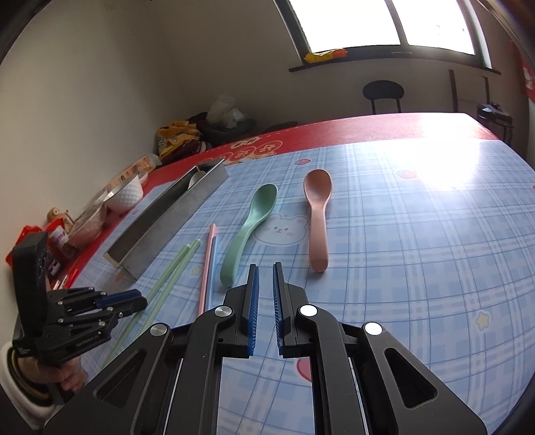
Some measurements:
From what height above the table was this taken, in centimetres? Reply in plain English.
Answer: It's 14.7 cm up.
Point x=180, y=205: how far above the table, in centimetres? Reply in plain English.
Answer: Its height is 2.9 cm.
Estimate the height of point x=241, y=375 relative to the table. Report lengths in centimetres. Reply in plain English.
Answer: It's 0.0 cm up.
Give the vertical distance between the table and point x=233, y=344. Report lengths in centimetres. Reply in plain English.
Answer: Its height is 8.1 cm.
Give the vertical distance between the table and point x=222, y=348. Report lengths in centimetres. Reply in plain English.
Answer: Its height is 8.0 cm.
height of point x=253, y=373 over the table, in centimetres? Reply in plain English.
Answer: It's 0.0 cm up.
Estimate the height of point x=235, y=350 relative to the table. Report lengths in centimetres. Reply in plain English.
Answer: It's 7.8 cm up.
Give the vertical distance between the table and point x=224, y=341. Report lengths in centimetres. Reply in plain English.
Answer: It's 8.2 cm up.
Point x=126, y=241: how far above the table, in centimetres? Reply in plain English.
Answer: It's 2.5 cm up.
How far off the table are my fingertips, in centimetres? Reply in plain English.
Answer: I'd estimate 4.4 cm.
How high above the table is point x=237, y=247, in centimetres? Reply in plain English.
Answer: It's 1.8 cm up.
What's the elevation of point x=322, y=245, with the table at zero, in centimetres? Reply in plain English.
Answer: It's 1.6 cm up.
